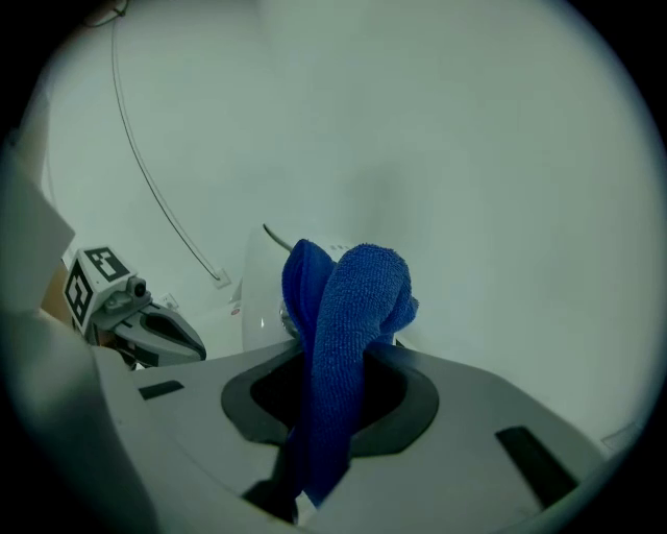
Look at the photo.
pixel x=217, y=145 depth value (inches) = 20.3
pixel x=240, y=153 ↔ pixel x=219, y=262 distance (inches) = 21.1
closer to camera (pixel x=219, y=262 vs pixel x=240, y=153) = pixel x=240, y=153
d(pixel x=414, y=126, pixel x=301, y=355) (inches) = 15.8
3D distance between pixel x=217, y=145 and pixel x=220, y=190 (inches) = 8.5
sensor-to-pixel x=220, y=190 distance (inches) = 23.5
